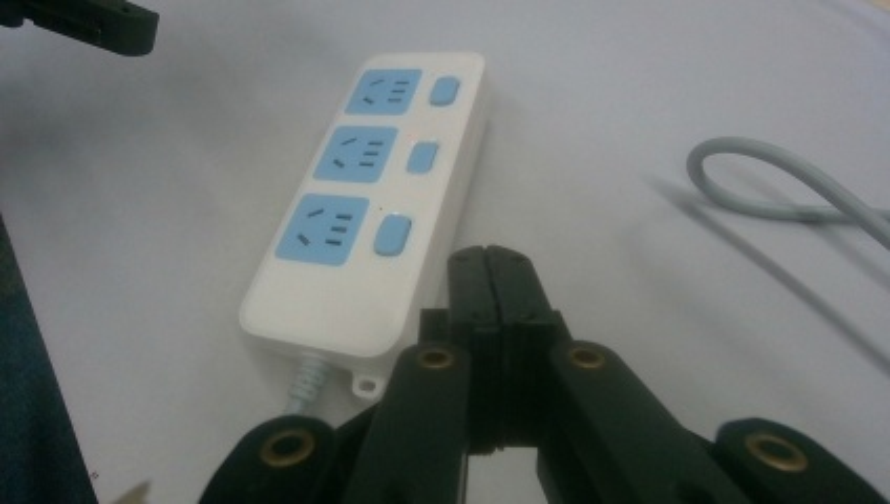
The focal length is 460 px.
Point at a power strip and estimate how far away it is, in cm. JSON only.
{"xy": [347, 280], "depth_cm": 17.8}
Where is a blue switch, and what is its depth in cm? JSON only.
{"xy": [393, 229], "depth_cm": 18.4}
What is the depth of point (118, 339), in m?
0.205
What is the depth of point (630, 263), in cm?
21.6
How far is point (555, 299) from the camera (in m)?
0.209
